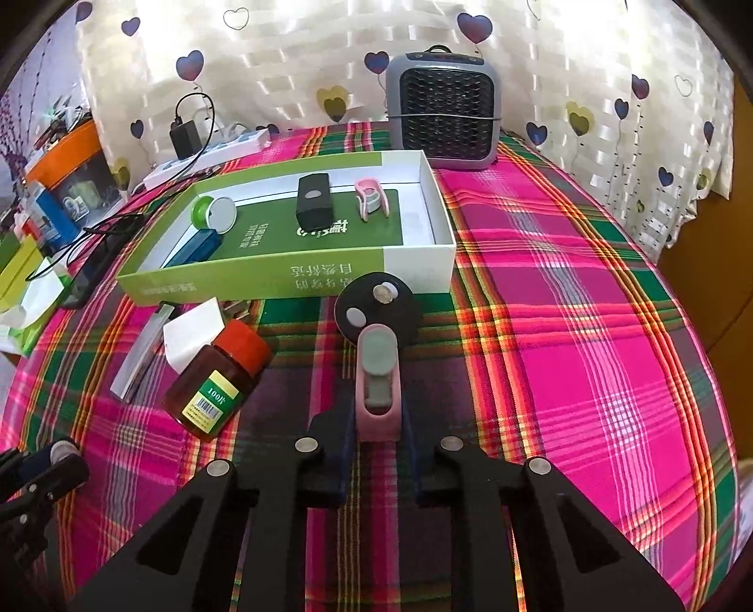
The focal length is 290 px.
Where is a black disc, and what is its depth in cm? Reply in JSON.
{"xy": [377, 305], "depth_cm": 13.8}
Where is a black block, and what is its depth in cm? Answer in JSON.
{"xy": [312, 197], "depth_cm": 20.4}
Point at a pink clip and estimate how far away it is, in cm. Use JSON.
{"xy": [371, 197], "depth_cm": 21.7}
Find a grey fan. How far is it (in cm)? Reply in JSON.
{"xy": [444, 112], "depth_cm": 22.5}
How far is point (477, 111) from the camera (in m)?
0.22
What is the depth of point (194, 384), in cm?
10.3
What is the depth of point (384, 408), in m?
0.11
